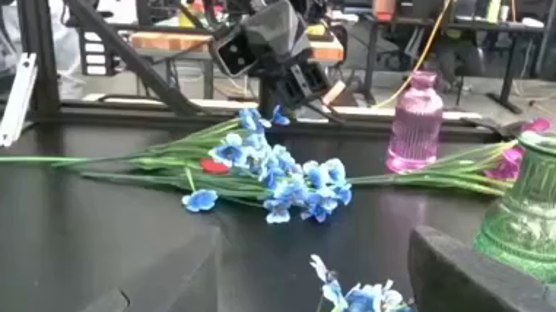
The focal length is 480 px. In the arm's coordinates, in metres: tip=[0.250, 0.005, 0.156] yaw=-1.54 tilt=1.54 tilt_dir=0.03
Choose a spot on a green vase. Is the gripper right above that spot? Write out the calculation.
Green vase: at (529, 232)
Where the gripper would land: below the picture
Error right in the picture ≈ 0.173 m
Error up in the picture ≈ 0.204 m
Picture right, in the arm's axes = (cos(yaw), sin(yaw)) = (cos(-1.54), sin(-1.54)) = (0.031, -1.000)
Picture up, in the arm's axes = (-sin(yaw), cos(yaw)) = (1.000, 0.031)
Move = error right · picture right + error up · picture up = 0.173 · (0.031, -1.000) + 0.204 · (1.000, 0.031) = (0.209, -0.167) m
New position = tip + move = (0.250, 0.005) + (0.209, -0.167) = (0.459, -0.162) m
Distance to move = √(0.209² + (-0.167)²) = 0.268 m
Lined up (within 0.02 m)? 0.268 ≥ 0.02, so no
